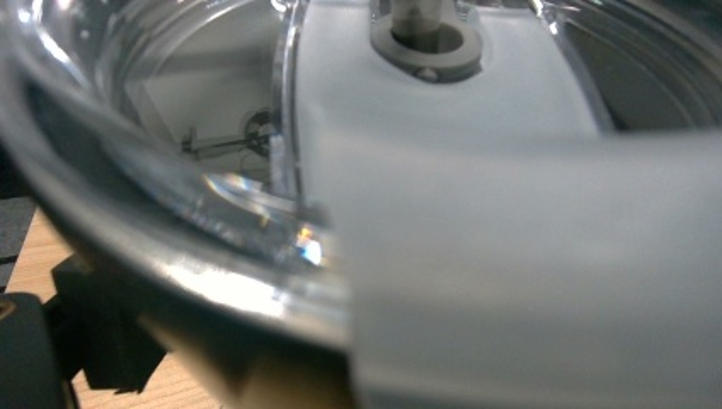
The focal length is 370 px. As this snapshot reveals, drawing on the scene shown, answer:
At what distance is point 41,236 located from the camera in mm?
234
